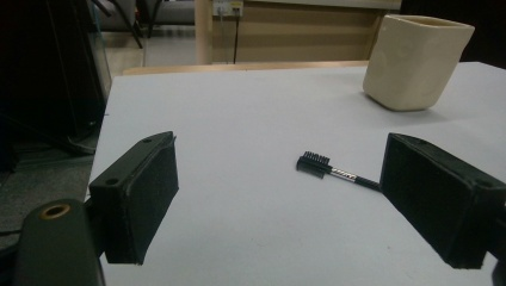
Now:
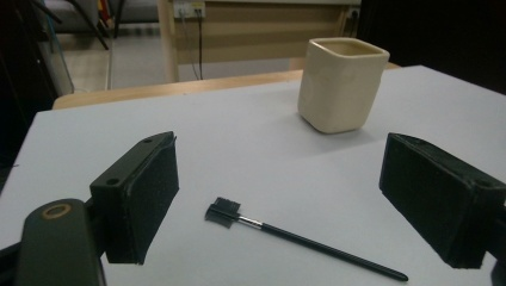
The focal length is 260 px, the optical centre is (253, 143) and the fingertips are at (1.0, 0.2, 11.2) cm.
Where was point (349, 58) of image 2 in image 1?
[435, 29]
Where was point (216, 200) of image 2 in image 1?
[305, 154]
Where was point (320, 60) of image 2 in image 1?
[399, 33]
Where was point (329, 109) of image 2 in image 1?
[404, 84]
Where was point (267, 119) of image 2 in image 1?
[333, 96]
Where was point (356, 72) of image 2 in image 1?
[440, 44]
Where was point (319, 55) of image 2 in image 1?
[398, 28]
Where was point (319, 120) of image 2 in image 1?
[389, 97]
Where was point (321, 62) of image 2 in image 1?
[400, 35]
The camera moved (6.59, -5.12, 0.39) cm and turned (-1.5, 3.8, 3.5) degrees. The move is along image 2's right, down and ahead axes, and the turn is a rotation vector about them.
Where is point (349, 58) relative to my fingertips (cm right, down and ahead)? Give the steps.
In image 1: (435, 29)
Lens distortion: small
Without the rotation = (435, 29) rotated by (1.5, -3.8, -3.5) degrees = (405, 16)
Disparity in x = 405 - 349 = 56 px
Pixels from centre = 405 - 253 = 152 px
Depth = (focal length * move right - pixels from centre * move ahead) / disparity = (260 * 6.59 - 152 * 0.39) / 56 = (1713.4 - 59.28) / 56 = 1654.12 / 56 = 29.5 cm
Right of the camera = (x - centre x) * depth / focal length = (349 - 253) * 29.5 / 260 = 10.9 cm
Down from the camera = (y - centre y) * depth / focal length = (58 - 143) * 29.5 / 260 = -9.6 cm
Offset = (right, down, depth) - fingertips = (10.9, -9.6, 29.5) - (1.0, 0.2, 11.2) = (9.9, -9.8, 18.3) cm
Is that point where the fingertips would close? no
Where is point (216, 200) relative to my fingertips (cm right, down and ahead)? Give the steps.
In image 1: (305, 154)
Lens distortion: small
Without the rotation = (305, 154) rotated by (1.5, -3.8, -3.5) degrees = (288, 144)
Disparity in x = 288 - 216 = 72 px
Pixels from centre = 288 - 253 = 35 px
Depth = (focal length * move right - pixels from centre * move ahead) / disparity = (260 * 6.59 - 35 * 0.39) / 72 = (1713.4 - 13.65) / 72 = 1699.75 / 72 = 23.6 cm
Right of the camera = (x - centre x) * depth / focal length = (216 - 253) * 23.6 / 260 = -3.4 cm
Down from the camera = (y - centre y) * depth / focal length = (200 - 143) * 23.6 / 260 = 5.2 cm
Offset = (right, down, depth) - fingertips = (-3.4, 5.2, 23.6) - (1.0, 0.2, 11.2) = (-4.4, 5.0, 12.4) cm
Is that point where the fingertips would close? no
